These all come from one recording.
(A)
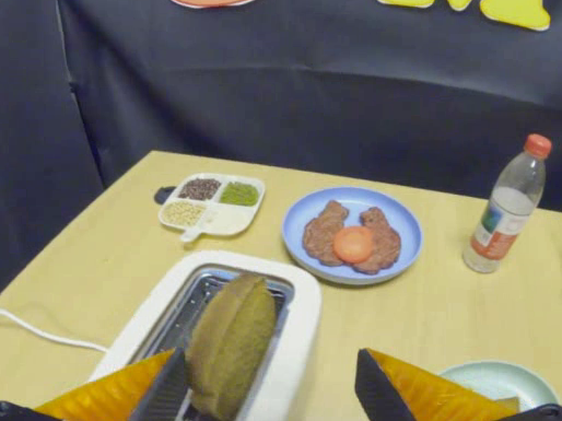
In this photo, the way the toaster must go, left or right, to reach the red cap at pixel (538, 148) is right.
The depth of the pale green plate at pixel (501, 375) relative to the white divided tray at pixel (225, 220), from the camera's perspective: closer.
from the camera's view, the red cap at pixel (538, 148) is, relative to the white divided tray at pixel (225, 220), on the right.
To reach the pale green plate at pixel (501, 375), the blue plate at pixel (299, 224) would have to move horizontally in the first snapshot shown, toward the right.
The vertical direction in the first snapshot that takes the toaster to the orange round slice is up.
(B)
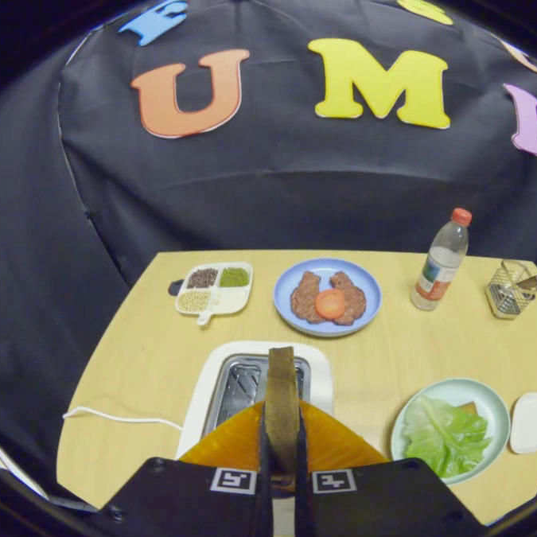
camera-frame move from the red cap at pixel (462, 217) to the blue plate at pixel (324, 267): 19.1 centimeters to the left, 7.3 centimeters down and 23.2 centimeters forward
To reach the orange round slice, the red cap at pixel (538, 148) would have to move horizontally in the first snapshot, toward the left.
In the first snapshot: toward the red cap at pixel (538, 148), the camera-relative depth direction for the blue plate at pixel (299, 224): closer
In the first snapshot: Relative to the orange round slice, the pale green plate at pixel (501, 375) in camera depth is closer.
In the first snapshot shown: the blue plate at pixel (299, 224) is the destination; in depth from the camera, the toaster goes farther
